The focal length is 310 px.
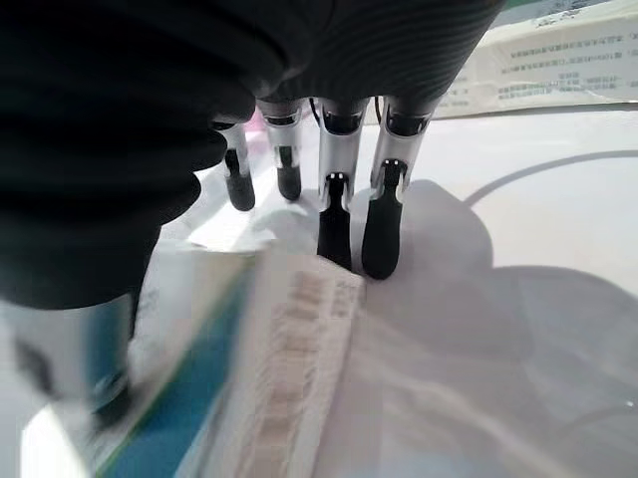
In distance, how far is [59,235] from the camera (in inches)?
2.02

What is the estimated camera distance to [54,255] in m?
0.05

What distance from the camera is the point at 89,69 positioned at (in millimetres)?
41

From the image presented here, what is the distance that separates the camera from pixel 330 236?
119 mm

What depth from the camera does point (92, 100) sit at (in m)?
0.04

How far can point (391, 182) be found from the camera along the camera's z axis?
10.9 centimetres

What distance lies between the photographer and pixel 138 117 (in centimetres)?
4.8

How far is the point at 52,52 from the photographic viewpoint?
3.8 cm

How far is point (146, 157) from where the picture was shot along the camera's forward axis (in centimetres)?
5.1
